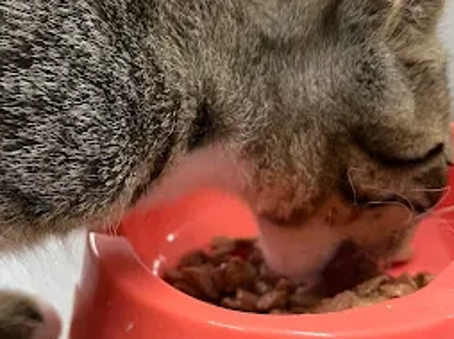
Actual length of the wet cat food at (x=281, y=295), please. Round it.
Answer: ~7 cm
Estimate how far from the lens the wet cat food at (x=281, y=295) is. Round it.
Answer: ~46 cm
